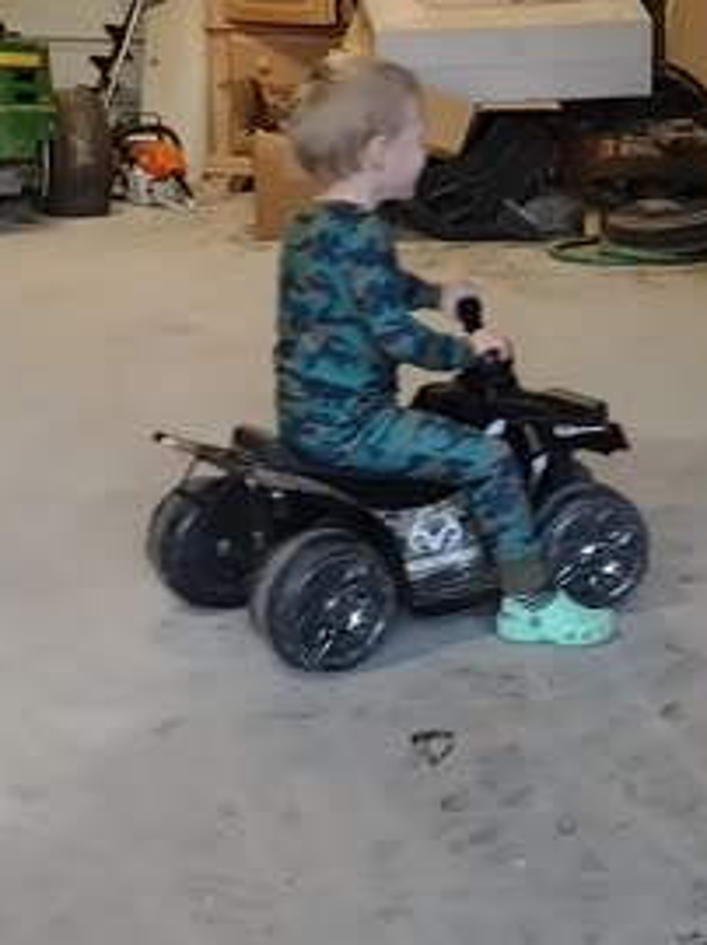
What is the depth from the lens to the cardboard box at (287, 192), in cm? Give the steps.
Edges: (278, 132), (280, 240)
Real size across the line of sight ≈ 33.4 cm
Apparent size = √((280 − 278)² + (240 − 132)²) = 108 px
Focal length ≈ 2030 px
Depth = focal length × real size ÷ apparent size = 2030 × 33.4 ÷ 108 = 627.8 cm
